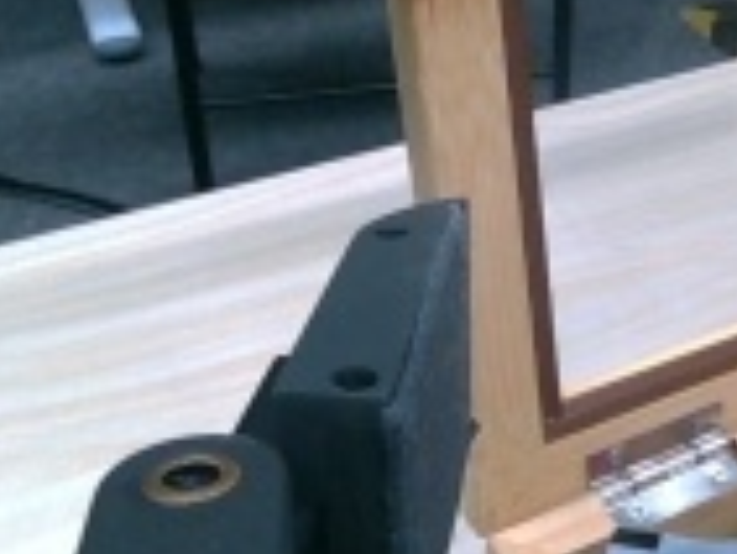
Of the point at (514, 7) and the point at (577, 420), the more remote from the camera is the point at (577, 420).
Relative to the camera, the point at (452, 148) sits at a depth of 0.22 m.
In the real scene, the point at (488, 436) and the point at (405, 457) are separated by 0.17 m, point to point.
The point at (551, 493) lies at roughly 0.25 m from the camera.
